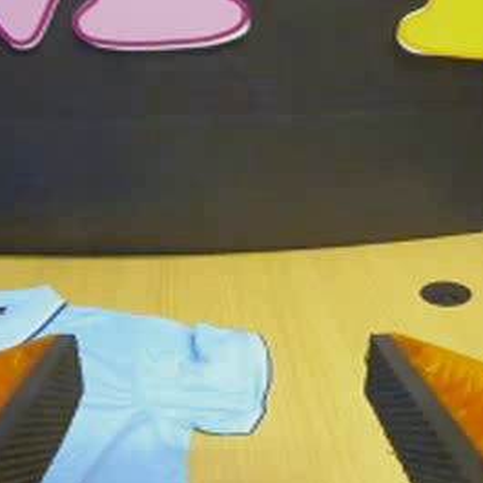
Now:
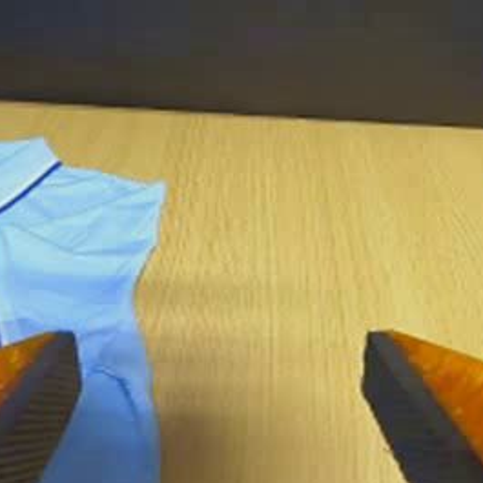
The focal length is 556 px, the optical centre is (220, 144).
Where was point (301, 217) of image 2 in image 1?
[259, 331]
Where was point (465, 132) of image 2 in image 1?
[391, 245]
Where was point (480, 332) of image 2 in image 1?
hidden
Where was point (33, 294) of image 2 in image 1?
hidden
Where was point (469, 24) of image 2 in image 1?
[375, 159]
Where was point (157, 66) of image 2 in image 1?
[130, 224]
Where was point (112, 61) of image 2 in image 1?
[93, 223]
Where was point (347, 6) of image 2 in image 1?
[272, 162]
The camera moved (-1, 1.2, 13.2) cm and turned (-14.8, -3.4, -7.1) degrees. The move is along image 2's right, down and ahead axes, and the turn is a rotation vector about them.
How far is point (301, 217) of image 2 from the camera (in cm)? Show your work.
In image 1: (259, 331)
Lens distortion: too large to triangulate
Depth ≈ 43.1 cm
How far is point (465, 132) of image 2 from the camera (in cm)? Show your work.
In image 1: (391, 245)
Lens distortion: too large to triangulate
Depth ≈ 56.2 cm
